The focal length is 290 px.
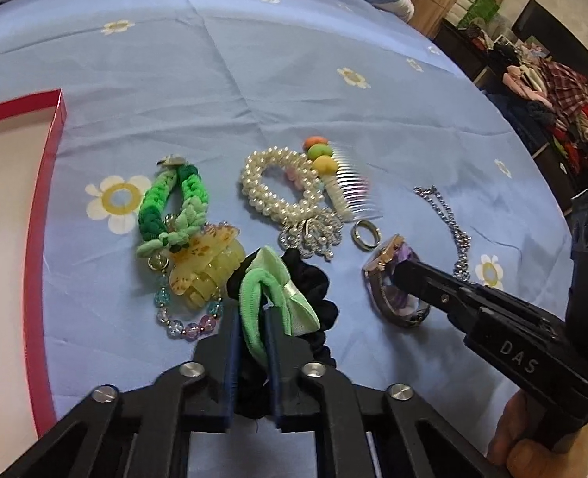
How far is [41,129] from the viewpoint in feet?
0.493

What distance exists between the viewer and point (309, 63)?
32.3 centimetres

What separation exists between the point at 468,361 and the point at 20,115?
42.3 centimetres

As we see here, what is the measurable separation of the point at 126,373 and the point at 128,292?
0.141 ft

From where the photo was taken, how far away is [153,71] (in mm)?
220

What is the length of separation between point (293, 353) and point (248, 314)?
30 millimetres

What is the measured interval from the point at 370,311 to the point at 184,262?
4.65 inches

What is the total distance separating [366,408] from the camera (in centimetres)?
7.0

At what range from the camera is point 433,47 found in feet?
2.453

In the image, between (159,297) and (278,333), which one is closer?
(278,333)

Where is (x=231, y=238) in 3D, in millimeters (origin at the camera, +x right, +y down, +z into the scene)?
(-29, 0, 132)

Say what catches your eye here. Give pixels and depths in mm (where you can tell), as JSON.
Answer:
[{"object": "black fabric scrunchie", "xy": [313, 290], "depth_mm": 146}, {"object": "pearl bead bracelet", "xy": [278, 185]}, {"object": "small metal ring", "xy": [365, 233]}, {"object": "braided green bracelet", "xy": [162, 202]}, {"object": "satin bow", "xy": [264, 297], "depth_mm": 127}]

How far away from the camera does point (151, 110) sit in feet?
0.643

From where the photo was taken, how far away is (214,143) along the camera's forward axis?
200 mm

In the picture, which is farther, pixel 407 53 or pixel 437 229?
pixel 407 53

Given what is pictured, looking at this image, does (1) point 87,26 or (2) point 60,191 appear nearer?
(2) point 60,191

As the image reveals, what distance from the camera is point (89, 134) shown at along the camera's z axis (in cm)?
16.6

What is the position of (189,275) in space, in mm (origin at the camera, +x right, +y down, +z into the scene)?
(-47, 16, 122)
